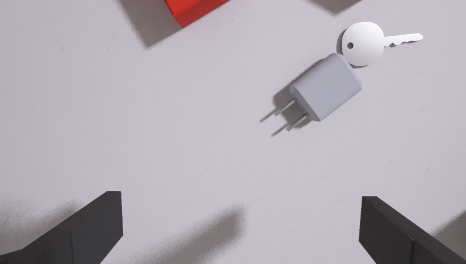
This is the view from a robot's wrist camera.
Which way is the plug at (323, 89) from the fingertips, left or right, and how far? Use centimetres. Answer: 5.0 cm right
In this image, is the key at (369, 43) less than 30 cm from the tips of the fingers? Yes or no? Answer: yes
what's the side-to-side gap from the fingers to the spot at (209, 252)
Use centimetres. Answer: 2.2 cm left
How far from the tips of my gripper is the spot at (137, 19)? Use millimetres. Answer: 139 mm
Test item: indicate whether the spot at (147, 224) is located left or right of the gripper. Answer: left
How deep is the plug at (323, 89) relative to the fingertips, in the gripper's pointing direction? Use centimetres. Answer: 5.5 cm
